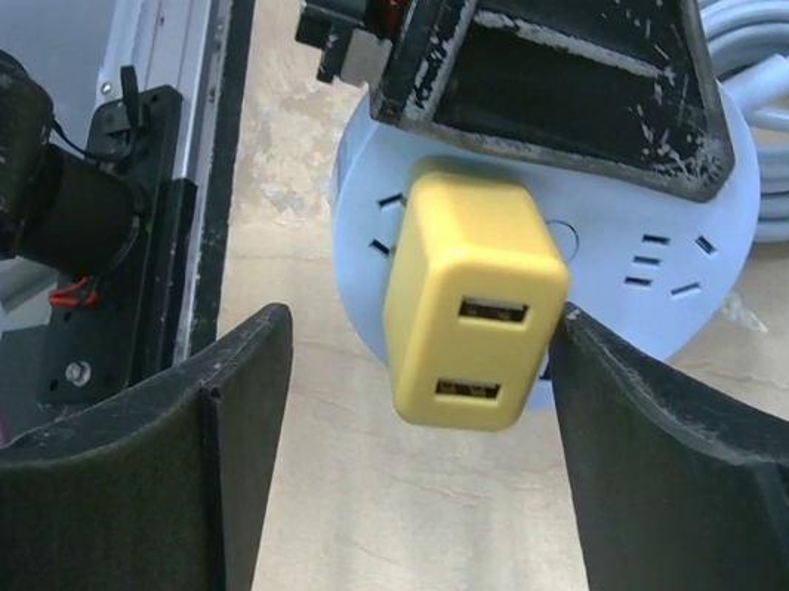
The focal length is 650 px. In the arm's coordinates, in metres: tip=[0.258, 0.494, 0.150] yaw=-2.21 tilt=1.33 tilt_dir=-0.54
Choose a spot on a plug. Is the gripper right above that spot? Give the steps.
Plug: pixel (477, 277)
Spot straight below the gripper: (419, 313)
Gap right in the image: about 0.025 m
Gap up in the image: about -0.007 m, after correcting for the viewing angle (in raw pixels, the point is above the landing spot)
Image right, in the arm's axes = (cos(yaw), sin(yaw)) = (cos(-2.21), sin(-2.21)) = (-0.597, -0.803)
Image up, in the arm's axes = (-sin(yaw), cos(yaw)) = (0.803, -0.597)
Move = gap right * image right + gap up * image up = 0.025 * (-0.597, -0.803) + (-0.007) * (0.803, -0.597) = (-0.021, -0.016) m
New position = tip + move = (0.258, 0.494) + (-0.021, -0.016) = (0.237, 0.478) m
Length of the move = sqrt((-0.021)^2 + (-0.016)^2) = 0.026 m
Lined up (within 0.02 m)? 0.026 >= 0.02, so no
